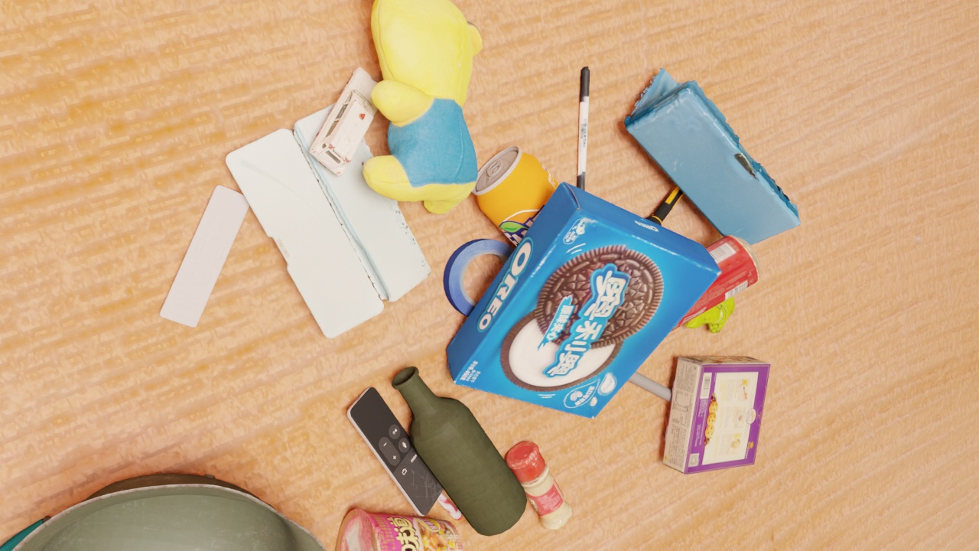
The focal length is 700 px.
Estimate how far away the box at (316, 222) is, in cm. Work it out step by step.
Endpoints: (276, 130), (381, 311)
Real span ≈ 20.1 cm
Span in the image = sqrt((381 - 276)^2 + (311 - 130)^2) = 209 px
Depth = focal length * real span / span in the image = 700 * 20.1 / 209 = 67.3 cm
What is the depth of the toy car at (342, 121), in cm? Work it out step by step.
Endpoints: (373, 80), (323, 166)
Real span ≈ 9.3 cm
Span in the image = sqrt((373 - 323)^2 + (166 - 80)^2) = 99 px
Depth = focal length * real span / span in the image = 700 * 9.3 / 99 = 65.8 cm
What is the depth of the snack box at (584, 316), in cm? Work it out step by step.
Endpoints: (651, 219), (521, 401)
Real span ≈ 23.6 cm
Span in the image = sqrt((651 - 521)^2 + (401 - 219)^2) = 224 px
Depth = focal length * real span / span in the image = 700 * 23.6 / 224 = 73.8 cm
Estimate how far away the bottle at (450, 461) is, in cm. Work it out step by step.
Endpoints: (400, 371), (514, 525)
Real span ≈ 20.6 cm
Span in the image = sqrt((514 - 400)^2 + (525 - 371)^2) = 192 px
Depth = focal length * real span / span in the image = 700 * 20.6 / 192 = 75.1 cm
